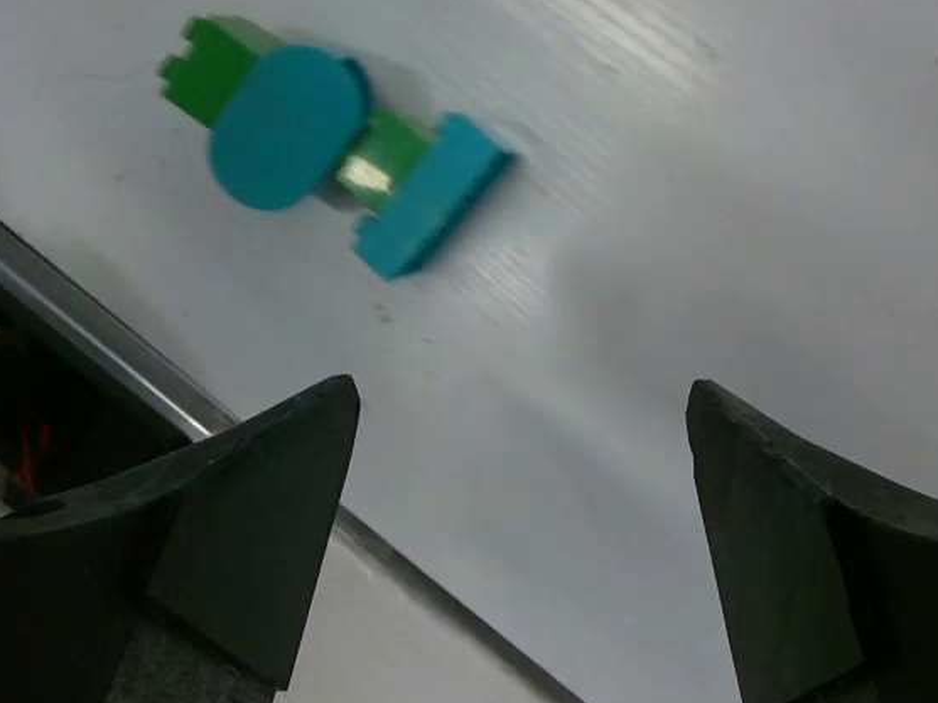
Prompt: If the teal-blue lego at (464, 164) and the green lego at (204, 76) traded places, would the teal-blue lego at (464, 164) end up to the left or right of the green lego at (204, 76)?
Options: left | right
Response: left

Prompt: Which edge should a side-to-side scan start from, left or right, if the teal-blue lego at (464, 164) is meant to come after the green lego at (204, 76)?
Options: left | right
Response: left

